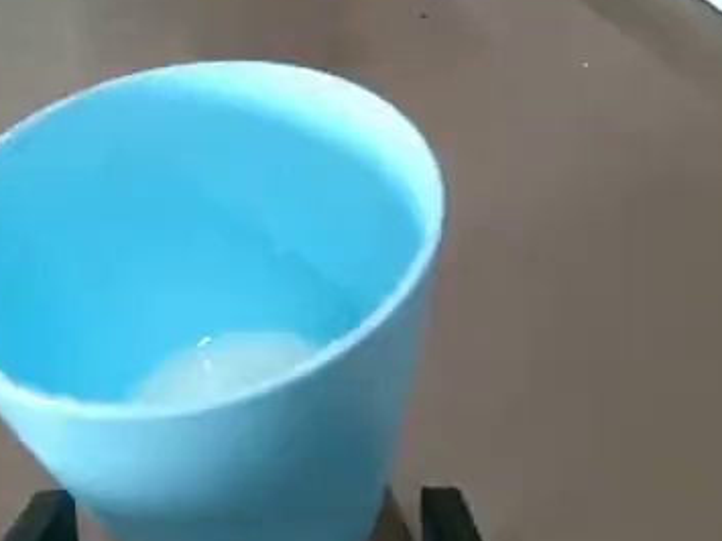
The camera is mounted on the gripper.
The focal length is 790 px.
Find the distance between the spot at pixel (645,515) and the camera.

Roughly 168 mm from the viewpoint.

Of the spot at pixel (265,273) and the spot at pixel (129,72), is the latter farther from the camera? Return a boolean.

true

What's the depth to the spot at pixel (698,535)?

165 mm or so.

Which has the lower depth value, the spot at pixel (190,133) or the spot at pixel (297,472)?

The spot at pixel (297,472) is closest.

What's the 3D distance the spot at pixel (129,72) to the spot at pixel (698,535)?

I'd say 247 mm.

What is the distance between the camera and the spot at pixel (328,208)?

Roughly 145 mm.

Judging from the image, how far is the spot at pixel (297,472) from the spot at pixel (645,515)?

91 mm or so.

